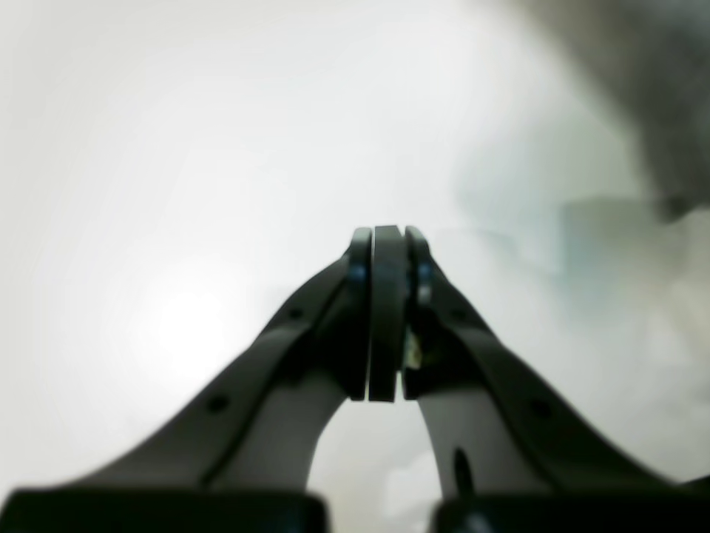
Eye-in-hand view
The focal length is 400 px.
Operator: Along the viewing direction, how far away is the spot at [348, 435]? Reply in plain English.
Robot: The camera is separated from the spot at [348, 435] by 0.229 m.
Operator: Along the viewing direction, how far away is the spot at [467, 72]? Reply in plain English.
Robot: The camera is separated from the spot at [467, 72] by 0.172 m.
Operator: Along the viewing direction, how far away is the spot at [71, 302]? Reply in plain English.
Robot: The camera is separated from the spot at [71, 302] by 0.227 m.
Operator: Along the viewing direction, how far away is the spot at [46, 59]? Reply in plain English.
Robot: The camera is separated from the spot at [46, 59] by 0.193 m.
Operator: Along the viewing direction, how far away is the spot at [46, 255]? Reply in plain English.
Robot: The camera is separated from the spot at [46, 255] by 0.221 m.
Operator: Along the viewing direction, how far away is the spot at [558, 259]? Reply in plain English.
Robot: The camera is separated from the spot at [558, 259] by 0.188 m.
